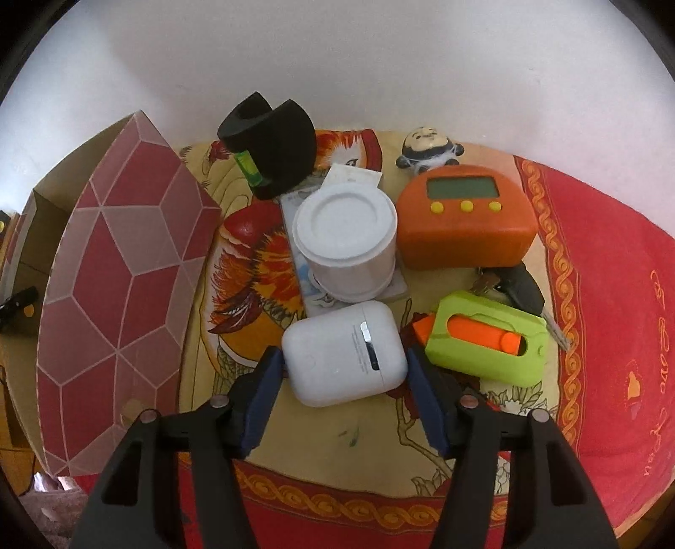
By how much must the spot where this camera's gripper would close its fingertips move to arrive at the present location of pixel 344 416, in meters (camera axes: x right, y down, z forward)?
(0.000, 0.040, 0.007)

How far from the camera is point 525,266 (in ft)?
0.458

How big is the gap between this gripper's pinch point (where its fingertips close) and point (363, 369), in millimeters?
21

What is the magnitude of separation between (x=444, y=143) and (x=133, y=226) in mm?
187

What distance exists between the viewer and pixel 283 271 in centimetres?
16.3

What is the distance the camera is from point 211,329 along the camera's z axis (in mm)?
155

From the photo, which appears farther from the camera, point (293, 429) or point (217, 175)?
point (217, 175)

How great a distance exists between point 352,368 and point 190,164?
23.1 centimetres

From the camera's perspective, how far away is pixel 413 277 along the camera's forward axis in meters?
0.152

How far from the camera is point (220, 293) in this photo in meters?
0.162

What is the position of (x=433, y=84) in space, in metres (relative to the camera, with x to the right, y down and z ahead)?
(0.061, -0.136, 0.133)

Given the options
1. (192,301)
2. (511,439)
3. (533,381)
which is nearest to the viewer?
(511,439)

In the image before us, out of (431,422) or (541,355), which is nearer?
(431,422)

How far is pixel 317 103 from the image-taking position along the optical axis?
164 mm

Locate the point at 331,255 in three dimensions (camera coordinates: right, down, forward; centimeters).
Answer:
(-0.5, -1.2, 11.2)

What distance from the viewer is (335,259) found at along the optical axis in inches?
4.38

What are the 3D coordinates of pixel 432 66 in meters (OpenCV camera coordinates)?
(0.058, -0.141, 0.119)

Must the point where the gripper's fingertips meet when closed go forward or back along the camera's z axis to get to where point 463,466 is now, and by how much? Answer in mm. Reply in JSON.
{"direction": "back", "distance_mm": 83}

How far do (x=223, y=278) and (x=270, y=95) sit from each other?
14.3 cm

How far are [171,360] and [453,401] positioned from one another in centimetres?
15.3

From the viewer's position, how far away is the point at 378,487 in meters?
0.116

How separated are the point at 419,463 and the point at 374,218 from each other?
0.442 ft

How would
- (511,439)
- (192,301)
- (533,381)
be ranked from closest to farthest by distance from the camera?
1. (511,439)
2. (533,381)
3. (192,301)

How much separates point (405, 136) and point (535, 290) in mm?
150

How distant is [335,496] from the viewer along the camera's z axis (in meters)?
0.116

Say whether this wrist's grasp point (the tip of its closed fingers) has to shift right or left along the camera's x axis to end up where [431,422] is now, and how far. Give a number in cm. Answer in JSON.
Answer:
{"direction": "right", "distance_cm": 2.7}

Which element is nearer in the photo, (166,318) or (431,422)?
(431,422)
